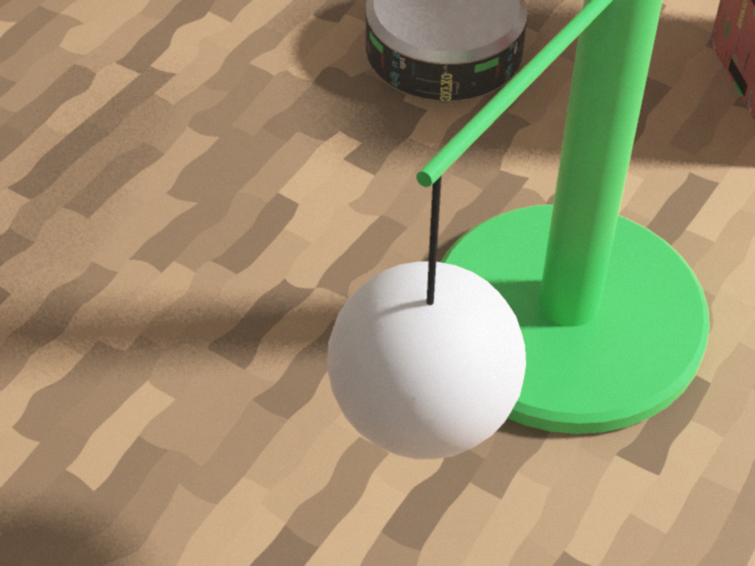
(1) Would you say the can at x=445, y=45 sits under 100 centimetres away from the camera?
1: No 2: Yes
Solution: 2
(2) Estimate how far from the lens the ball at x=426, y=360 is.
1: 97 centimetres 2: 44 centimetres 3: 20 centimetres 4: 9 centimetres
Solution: 2
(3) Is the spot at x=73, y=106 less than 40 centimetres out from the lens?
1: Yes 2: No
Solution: 2
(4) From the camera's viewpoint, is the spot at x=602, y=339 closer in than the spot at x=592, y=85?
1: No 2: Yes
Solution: 1
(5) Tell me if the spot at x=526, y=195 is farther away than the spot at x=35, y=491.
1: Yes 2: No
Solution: 1
